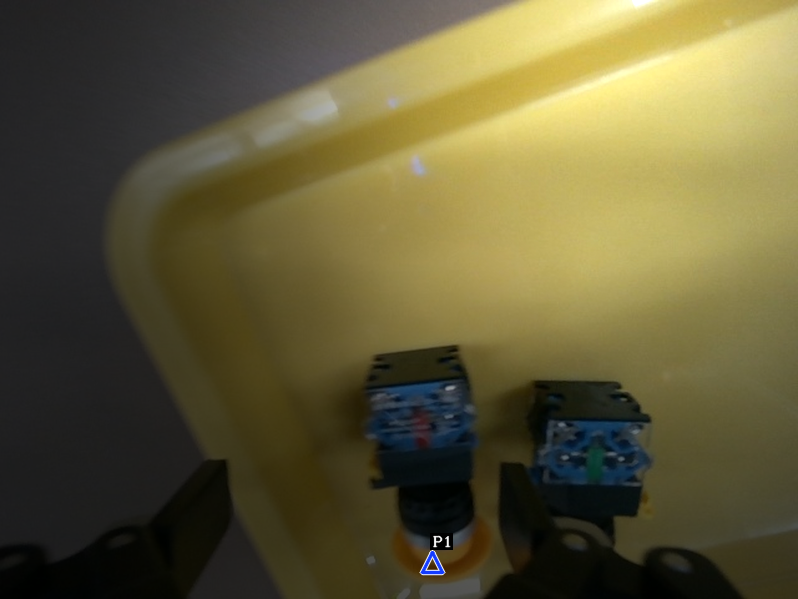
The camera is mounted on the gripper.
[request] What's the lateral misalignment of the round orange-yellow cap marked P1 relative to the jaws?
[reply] Right: 0.9in
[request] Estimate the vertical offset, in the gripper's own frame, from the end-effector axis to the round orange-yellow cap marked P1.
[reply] Down: 1.5in
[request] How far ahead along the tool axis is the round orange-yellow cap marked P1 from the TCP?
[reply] About 0.3in
